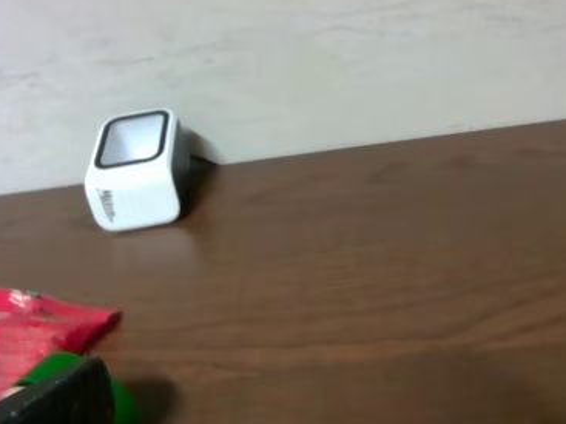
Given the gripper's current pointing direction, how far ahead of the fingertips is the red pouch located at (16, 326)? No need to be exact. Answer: 0.21 m.
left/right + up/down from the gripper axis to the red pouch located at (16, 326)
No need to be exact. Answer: 0.24 m left; 0.14 m down.
